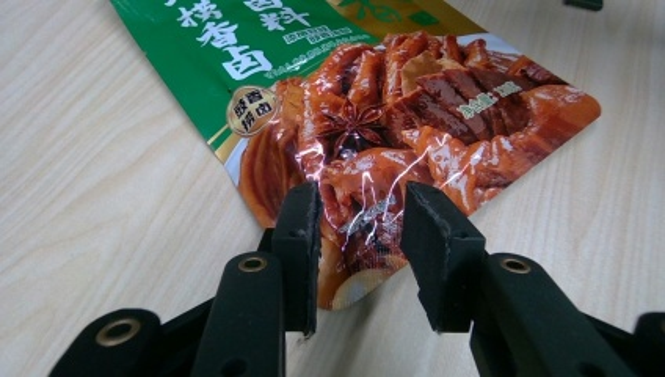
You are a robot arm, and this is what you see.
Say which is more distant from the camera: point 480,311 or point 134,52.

Point 134,52

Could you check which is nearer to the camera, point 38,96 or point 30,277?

Point 30,277

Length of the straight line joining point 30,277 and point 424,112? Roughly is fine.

17 cm

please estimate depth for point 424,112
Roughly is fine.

15 cm

